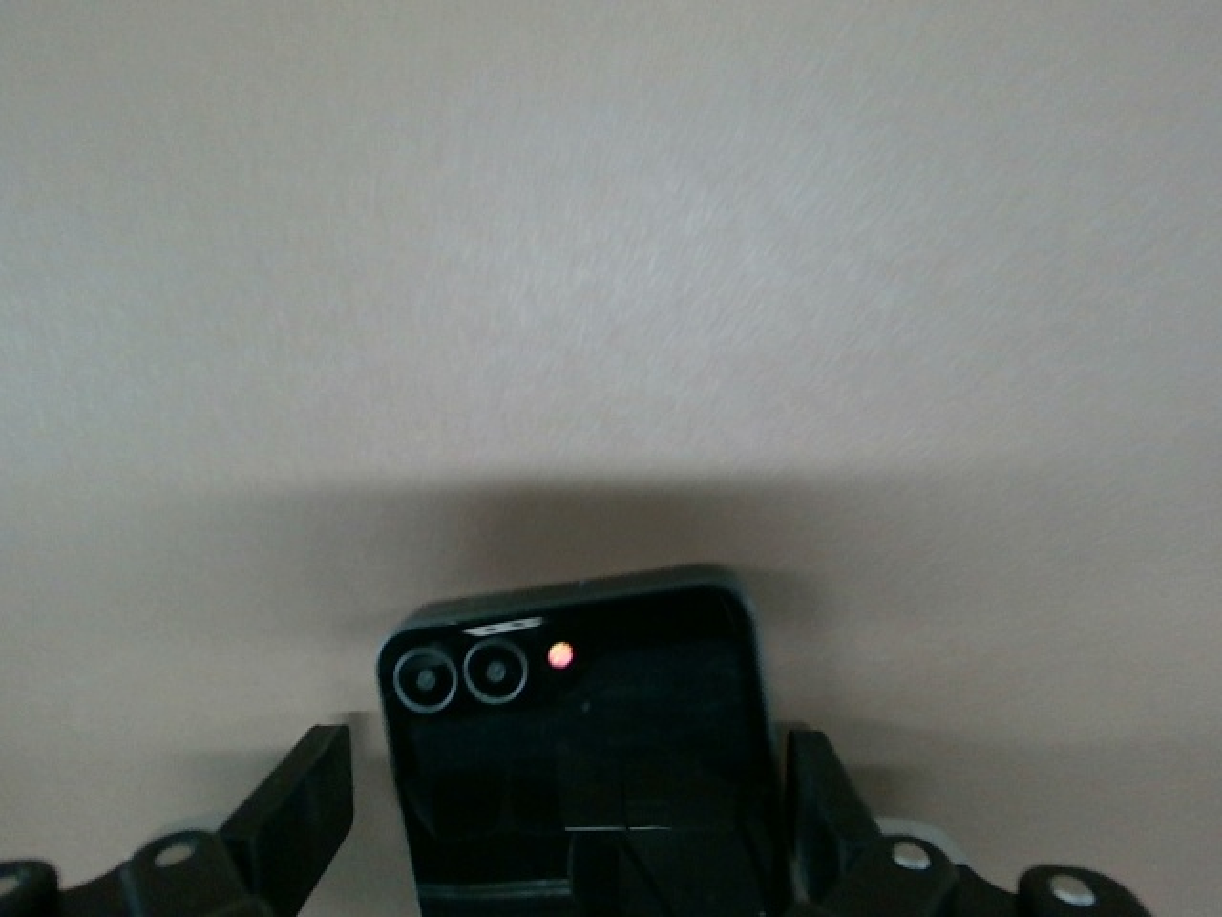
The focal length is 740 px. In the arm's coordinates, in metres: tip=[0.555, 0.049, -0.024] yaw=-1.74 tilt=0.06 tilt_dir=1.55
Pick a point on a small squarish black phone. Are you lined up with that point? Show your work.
Small squarish black phone: at (573, 746)
Spot straight below the gripper: (570, 746)
Error right in the picture ≈ 0.005 m
Error up in the picture ≈ 0.014 m
Picture right, in the arm's axes = (cos(yaw), sin(yaw)) = (cos(-1.74), sin(-1.74)) = (-0.168, -0.986)
Picture up, in the arm's axes = (-sin(yaw), cos(yaw)) = (0.986, -0.168)
Move = error right * picture right + error up * picture up = 0.005 * (-0.168, -0.986) + 0.014 * (0.986, -0.168) = (0.013, -0.007) m
New position = tip + move = (0.555, 0.049) + (0.013, -0.007) = (0.568, 0.042) m
Length of the move = sqrt(0.013^2 + (-0.007)^2) = 0.015 m
Lined up (within 0.02 m)? 0.015 < 0.02, so yes
